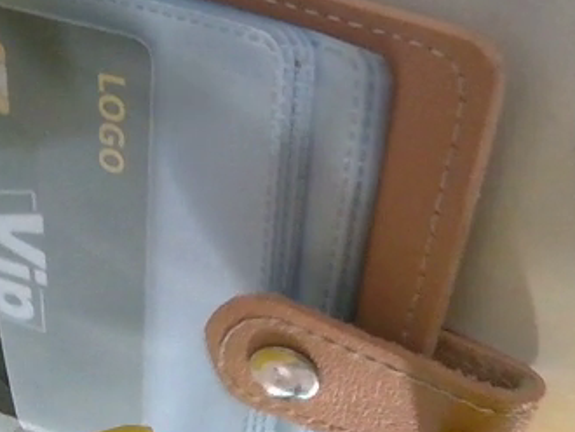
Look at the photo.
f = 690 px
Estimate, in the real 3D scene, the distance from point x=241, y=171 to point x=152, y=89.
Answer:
1.6 cm
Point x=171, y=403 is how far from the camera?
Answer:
11.7 cm
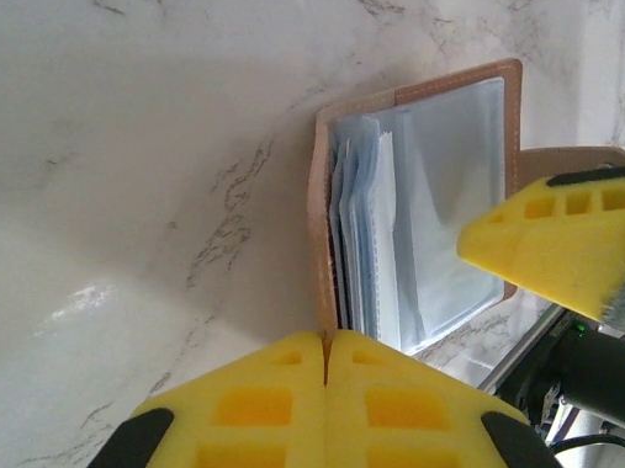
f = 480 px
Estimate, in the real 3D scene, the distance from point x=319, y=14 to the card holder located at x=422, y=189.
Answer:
6.2 cm
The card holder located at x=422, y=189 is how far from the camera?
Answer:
15.6 cm
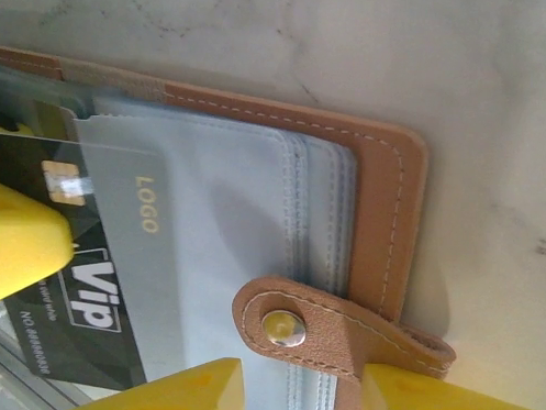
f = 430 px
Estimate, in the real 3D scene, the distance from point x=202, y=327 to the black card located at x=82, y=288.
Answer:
3.7 cm
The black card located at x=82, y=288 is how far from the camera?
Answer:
12.2 cm
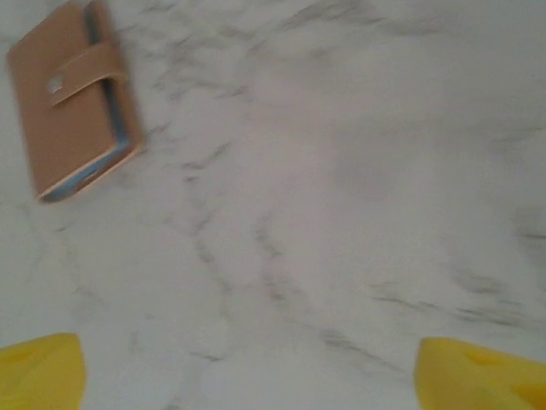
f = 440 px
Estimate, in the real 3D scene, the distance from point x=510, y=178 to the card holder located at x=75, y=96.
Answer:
21.4 cm
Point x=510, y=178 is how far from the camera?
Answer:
15.5 cm
